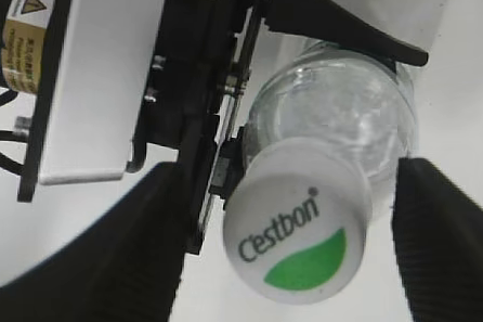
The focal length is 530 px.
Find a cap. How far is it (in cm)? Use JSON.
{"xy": [297, 218], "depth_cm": 11.3}
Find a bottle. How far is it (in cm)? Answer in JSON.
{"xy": [330, 128], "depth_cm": 15.8}
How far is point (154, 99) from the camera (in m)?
0.195
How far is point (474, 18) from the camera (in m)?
0.266
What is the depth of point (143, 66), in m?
0.143
